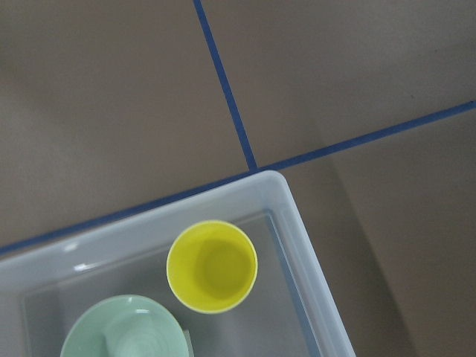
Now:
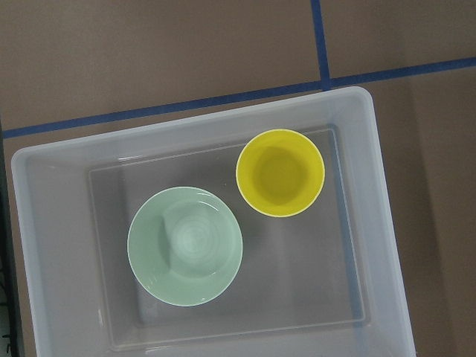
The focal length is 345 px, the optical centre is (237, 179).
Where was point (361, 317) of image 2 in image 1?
out of view
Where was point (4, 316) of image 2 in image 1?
out of view
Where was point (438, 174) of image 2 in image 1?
[378, 241]
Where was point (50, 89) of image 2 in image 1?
out of view
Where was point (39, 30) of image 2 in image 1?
out of view
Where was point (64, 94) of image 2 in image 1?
out of view
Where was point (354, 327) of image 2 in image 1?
out of view
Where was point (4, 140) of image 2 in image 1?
out of view
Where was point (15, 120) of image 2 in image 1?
out of view
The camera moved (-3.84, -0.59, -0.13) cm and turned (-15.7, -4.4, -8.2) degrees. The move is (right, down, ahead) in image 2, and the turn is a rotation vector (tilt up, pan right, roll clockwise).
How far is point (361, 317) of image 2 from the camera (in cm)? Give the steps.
Match in image 1: out of view, so can't triangulate
Estimated depth ≈ 37.7 cm
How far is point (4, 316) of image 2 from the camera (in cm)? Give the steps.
Match in image 1: out of view, so can't triangulate
Estimated depth ≈ 42.8 cm
